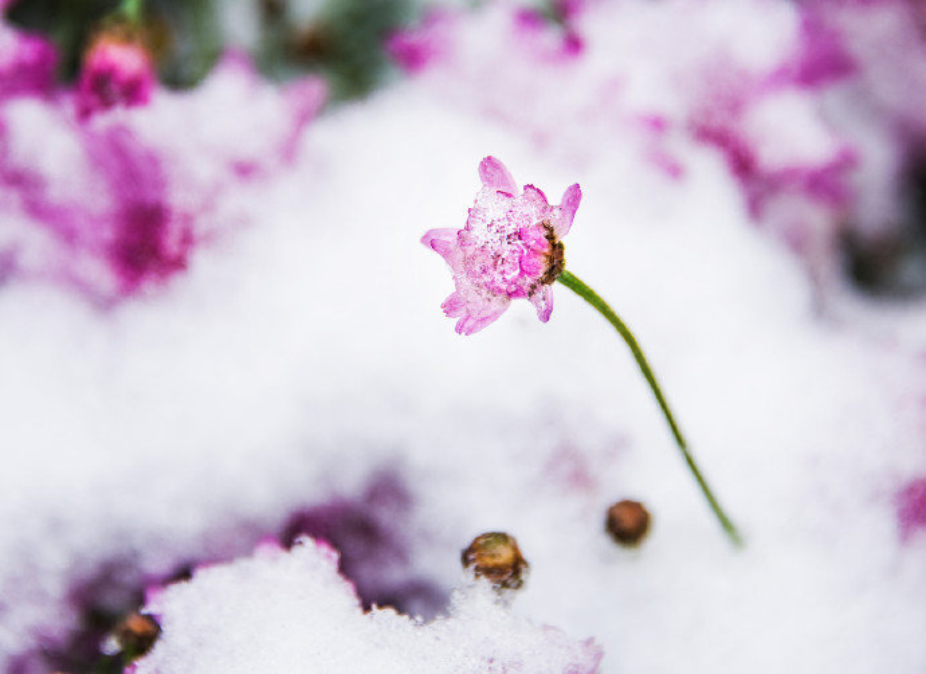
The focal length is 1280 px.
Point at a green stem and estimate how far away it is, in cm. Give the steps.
Location: (655, 392)
Opposite edges: (567, 271), (741, 543)
Size in the image = √((741 - 567)² + (543 - 271)²) = 323 px
Physical size ≈ 4.1 cm
Depth = focal length · physical size / size in the image = 1280 · 4.1 / 323 = 16.2 cm
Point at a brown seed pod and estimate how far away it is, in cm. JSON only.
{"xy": [497, 560], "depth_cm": 18.0}
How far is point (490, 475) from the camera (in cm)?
20.5
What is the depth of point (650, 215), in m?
0.226
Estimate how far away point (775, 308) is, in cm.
22.7
